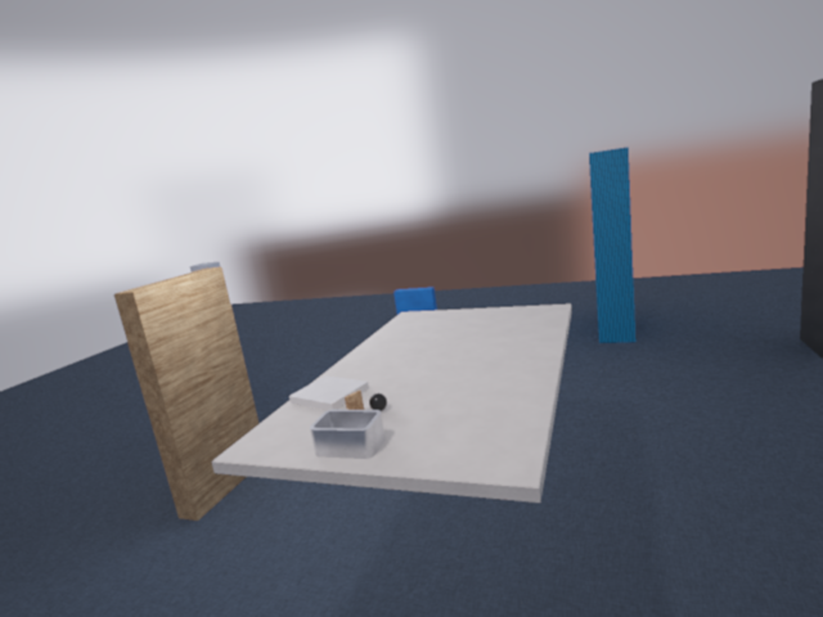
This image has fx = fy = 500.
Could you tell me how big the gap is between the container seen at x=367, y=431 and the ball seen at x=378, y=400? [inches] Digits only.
3.7
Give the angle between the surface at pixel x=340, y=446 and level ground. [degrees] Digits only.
90
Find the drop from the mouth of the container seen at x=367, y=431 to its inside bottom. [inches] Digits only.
2.1
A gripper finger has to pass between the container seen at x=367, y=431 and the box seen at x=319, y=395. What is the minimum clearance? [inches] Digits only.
4.9
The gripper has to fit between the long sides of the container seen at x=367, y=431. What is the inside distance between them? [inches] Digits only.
2.8
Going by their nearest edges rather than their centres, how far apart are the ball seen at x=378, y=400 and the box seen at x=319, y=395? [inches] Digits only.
3.5
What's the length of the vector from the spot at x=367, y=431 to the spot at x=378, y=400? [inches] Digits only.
7.5
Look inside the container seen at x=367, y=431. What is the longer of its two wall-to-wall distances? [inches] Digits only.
4.5
